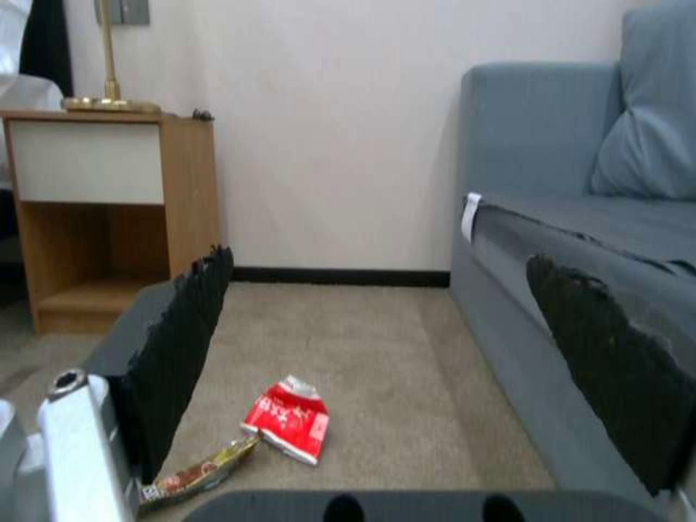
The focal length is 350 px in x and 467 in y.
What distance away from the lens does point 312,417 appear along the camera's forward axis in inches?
25.10

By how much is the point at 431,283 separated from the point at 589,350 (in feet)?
4.027

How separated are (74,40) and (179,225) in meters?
0.708

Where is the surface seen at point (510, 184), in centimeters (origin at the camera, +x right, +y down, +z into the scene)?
(48.6, -17.7, 103.9)

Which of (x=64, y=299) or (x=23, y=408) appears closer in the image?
(x=23, y=408)

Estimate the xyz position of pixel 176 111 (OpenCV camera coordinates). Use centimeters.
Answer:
(-59.4, -39.7, 121.1)

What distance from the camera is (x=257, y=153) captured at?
1.233 meters

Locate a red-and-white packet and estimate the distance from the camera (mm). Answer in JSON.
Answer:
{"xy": [286, 420], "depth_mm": 637}

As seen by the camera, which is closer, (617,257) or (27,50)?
(617,257)

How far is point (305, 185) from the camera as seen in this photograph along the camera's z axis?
1.250 metres

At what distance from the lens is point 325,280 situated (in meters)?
1.308

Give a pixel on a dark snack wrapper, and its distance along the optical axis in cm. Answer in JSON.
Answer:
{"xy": [196, 471], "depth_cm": 54.9}

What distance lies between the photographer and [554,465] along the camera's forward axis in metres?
0.520

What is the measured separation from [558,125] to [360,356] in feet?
2.502

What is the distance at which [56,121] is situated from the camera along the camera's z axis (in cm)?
82.6

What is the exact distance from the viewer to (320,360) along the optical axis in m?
0.873

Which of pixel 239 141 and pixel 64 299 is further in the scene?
pixel 239 141

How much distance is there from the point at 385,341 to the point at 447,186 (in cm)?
52.3

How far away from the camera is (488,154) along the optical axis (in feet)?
3.426
